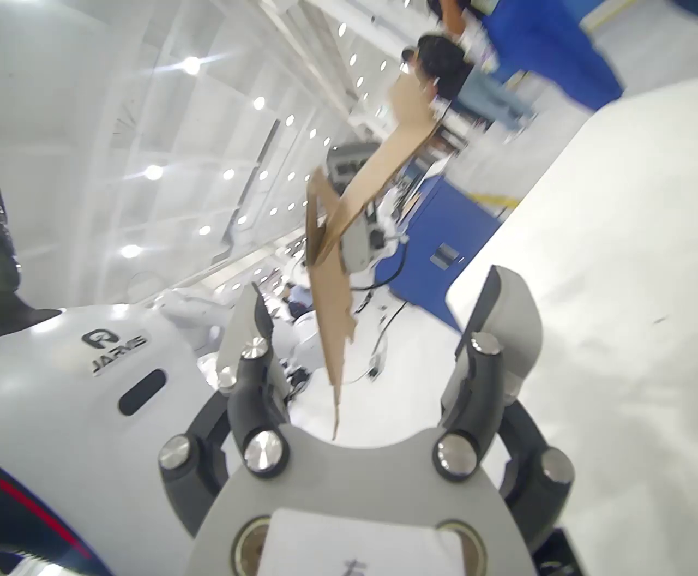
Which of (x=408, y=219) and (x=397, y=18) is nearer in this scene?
(x=408, y=219)

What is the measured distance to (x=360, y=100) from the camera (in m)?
5.979

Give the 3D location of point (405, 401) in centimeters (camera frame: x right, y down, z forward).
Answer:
(32.8, 81.5, 170.4)

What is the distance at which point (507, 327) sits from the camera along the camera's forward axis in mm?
87

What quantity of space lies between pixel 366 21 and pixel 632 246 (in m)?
4.229

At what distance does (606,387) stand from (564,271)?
0.210m

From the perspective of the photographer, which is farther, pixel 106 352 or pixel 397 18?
pixel 397 18

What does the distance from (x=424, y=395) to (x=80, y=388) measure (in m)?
1.650

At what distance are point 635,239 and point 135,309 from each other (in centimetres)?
71.0

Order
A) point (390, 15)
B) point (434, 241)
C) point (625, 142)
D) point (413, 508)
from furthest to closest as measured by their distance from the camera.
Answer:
1. point (390, 15)
2. point (434, 241)
3. point (625, 142)
4. point (413, 508)

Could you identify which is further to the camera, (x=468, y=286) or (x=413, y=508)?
(x=468, y=286)

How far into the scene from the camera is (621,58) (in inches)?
79.74

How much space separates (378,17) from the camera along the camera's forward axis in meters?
3.105

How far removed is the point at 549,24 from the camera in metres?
1.211

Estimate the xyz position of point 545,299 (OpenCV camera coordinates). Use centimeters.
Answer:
(30.9, 3.7, 42.4)

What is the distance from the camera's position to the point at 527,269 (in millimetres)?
506

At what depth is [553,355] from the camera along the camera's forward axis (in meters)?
0.354

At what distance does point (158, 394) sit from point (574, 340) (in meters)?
0.537

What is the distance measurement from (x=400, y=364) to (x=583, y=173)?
70.81 inches

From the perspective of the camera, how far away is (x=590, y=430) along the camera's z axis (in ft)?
0.863

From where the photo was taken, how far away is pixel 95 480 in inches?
8.44

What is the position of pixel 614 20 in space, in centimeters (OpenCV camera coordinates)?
(292.4, -292.3, 255.4)

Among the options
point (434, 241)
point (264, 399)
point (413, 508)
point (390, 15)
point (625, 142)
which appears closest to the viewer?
point (413, 508)
